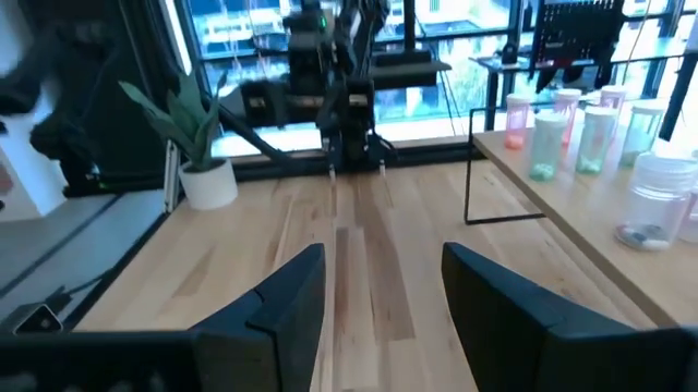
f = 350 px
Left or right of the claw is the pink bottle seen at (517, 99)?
Right
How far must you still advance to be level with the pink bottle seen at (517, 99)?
31.6 centimetres
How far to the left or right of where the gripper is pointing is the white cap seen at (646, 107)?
Right 25.8 centimetres
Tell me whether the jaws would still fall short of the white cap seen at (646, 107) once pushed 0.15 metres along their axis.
Yes
